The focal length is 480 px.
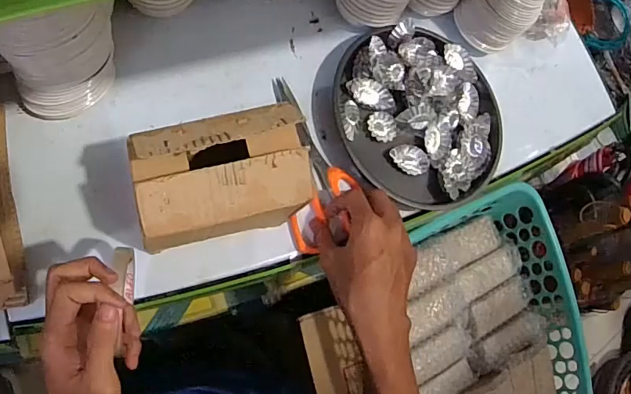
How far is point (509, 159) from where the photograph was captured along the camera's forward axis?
0.60m

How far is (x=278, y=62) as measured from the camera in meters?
0.52

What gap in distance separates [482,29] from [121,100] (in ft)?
1.47

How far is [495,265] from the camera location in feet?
2.38

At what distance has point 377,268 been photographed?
1.342ft

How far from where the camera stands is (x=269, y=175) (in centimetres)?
34.5

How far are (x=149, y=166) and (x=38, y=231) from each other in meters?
0.17

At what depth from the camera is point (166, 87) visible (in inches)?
18.84

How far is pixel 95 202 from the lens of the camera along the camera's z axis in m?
0.43

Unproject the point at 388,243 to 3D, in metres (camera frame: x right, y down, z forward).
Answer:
(0.064, 0.042, 0.420)

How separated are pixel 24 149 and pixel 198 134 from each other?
222 mm

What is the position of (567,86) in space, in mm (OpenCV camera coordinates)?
(387, -135, 637)

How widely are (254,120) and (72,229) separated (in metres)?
0.21

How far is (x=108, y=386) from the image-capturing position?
0.26m

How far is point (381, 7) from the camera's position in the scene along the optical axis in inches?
20.19

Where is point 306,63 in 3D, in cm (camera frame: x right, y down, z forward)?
(-0.8, -15.0, 53.0)

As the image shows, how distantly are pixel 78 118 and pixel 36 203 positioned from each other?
0.10 metres
